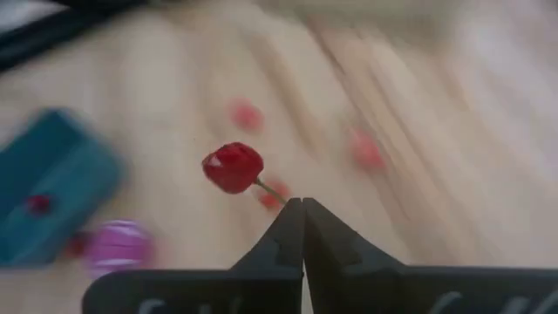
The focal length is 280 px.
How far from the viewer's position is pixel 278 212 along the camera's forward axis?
0.262 metres

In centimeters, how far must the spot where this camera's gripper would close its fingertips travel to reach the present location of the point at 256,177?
3.5

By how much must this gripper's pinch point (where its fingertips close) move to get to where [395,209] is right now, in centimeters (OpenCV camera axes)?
(9.2, 2.6, 13.5)

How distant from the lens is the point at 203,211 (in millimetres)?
277

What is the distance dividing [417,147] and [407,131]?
0.063 feet

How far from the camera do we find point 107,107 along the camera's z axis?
36.7 cm

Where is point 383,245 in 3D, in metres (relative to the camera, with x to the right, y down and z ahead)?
(0.088, 0.072, 0.233)

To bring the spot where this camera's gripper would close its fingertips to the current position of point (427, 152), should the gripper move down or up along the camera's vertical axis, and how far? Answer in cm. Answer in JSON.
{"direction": "up", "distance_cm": 2.5}

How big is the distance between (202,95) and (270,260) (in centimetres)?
31.4

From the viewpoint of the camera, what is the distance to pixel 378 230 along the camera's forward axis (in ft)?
0.785

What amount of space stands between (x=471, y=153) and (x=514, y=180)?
3.8cm

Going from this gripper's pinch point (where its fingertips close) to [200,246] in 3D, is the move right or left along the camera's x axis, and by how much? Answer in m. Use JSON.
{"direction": "left", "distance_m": 0.082}

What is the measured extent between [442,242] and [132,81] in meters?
0.403

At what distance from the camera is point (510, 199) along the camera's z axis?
9.05 inches

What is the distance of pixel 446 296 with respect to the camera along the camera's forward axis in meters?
0.036

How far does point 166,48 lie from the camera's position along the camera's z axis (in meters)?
0.397

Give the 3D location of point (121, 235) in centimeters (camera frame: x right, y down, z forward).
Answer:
(-13.1, 6.5, 23.7)

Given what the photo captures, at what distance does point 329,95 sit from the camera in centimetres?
31.0

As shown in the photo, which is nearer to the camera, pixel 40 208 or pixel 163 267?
pixel 163 267

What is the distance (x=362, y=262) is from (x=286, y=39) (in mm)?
346

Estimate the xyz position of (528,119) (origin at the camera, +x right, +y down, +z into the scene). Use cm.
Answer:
(23.0, -3.6, 25.6)

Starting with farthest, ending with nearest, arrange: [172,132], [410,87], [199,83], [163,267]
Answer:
[199,83]
[172,132]
[410,87]
[163,267]

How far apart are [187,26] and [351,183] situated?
0.329 meters

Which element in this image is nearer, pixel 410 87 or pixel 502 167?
pixel 502 167

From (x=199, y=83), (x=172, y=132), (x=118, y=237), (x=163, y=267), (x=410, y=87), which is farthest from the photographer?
(x=199, y=83)

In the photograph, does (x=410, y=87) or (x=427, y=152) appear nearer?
(x=427, y=152)

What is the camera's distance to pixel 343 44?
0.338 m
